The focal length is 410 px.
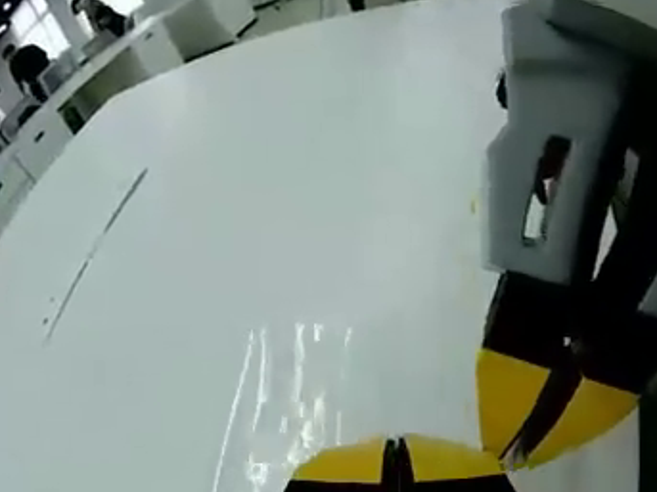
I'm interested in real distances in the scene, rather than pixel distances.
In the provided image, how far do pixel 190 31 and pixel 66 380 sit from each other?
4.67 metres

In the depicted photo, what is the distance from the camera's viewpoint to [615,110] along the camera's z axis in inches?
2.81

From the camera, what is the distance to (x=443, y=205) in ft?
0.99

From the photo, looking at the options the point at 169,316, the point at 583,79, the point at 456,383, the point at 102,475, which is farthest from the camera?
the point at 169,316

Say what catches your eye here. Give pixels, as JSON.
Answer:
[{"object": "clear bag", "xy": [284, 406]}]

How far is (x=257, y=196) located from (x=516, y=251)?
0.34 m

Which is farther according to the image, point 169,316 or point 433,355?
point 169,316

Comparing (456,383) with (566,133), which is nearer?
(566,133)

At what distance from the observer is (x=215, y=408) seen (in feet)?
0.87

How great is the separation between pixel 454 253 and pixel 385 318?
0.07m

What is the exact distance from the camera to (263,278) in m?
0.33

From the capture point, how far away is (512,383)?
100 millimetres

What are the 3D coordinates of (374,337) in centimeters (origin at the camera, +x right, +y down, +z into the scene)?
(2.9, 5.9, 25.5)

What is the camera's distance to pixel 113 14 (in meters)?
3.56

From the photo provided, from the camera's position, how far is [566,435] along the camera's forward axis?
0.10 m

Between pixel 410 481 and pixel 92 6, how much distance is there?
511.5 cm

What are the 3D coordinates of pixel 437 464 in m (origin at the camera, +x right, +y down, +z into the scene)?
(0.024, 0.052, 0.084)

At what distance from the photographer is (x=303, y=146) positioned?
0.43 meters
